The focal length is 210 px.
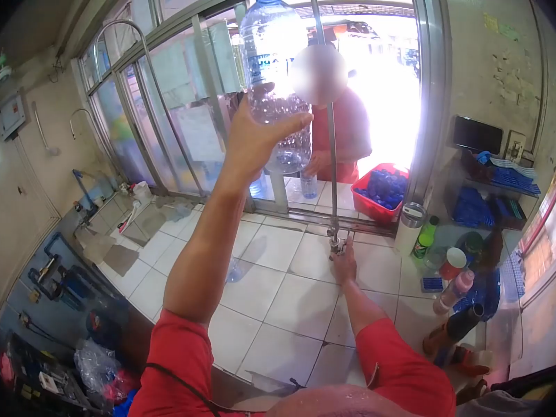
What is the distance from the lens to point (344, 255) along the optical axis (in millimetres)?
666

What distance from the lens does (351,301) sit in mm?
538

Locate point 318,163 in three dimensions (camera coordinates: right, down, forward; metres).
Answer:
(0.169, -0.188, 0.866)

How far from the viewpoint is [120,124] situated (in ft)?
3.956

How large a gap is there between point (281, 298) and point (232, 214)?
1.607 feet

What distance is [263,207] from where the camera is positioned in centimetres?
101.4

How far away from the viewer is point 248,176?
9.94 inches

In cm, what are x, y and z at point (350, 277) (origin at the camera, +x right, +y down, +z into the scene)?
(22.5, 21.8, 62.0)

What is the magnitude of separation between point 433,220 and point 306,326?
1.679 ft

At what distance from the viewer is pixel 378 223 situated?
2.657ft

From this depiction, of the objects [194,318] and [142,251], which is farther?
[142,251]

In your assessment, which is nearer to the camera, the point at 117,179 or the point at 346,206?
the point at 346,206

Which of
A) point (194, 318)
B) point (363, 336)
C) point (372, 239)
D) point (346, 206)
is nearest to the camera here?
point (194, 318)

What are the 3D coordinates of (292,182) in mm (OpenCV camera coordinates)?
(77, -139, 1148)

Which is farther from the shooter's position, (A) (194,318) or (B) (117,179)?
(B) (117,179)

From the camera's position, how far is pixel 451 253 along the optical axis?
1.734ft

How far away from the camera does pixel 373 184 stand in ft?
2.901

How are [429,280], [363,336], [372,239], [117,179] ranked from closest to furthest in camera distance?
[363,336] → [429,280] → [372,239] → [117,179]

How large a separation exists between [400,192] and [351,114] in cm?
42.6

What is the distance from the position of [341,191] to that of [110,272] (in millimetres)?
1287

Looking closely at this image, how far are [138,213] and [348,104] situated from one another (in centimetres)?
142.5

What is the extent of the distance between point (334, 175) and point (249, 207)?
593 millimetres

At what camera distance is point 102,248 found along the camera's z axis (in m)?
1.024
